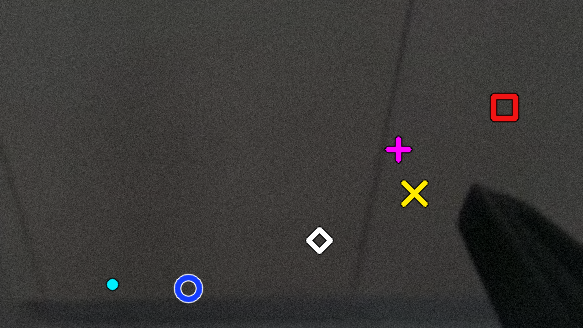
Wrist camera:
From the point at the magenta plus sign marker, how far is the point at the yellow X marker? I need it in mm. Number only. 66
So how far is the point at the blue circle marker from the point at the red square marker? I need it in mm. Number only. 400
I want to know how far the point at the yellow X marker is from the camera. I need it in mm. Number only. 718
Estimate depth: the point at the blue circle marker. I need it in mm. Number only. 749
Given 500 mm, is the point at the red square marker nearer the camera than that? No
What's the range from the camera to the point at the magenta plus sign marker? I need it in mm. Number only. 679
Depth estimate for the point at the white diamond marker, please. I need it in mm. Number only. 737
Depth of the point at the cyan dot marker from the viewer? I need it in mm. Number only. 727
